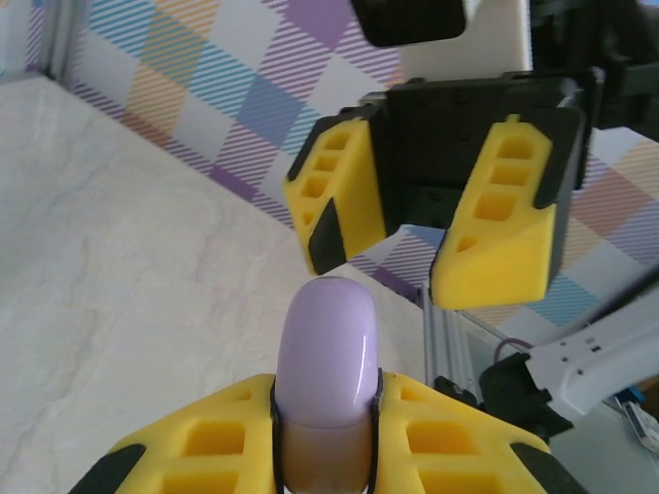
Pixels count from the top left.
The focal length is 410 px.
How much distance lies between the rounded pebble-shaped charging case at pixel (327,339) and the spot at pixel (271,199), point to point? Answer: ~67.1 centimeters
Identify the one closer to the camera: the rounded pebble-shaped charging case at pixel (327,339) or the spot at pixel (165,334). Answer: Going with the rounded pebble-shaped charging case at pixel (327,339).
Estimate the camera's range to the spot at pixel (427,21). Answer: Its depth is about 14.4 centimeters.
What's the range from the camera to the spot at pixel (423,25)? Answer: Looks like 14.6 centimeters.
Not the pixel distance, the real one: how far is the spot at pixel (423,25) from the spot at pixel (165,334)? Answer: The distance is about 36.5 centimeters.
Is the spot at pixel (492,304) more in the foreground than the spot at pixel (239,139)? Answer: Yes.
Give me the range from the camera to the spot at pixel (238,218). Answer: Depth: 60.8 centimeters.
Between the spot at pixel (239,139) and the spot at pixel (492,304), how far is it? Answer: Somewhere around 62.7 centimeters.
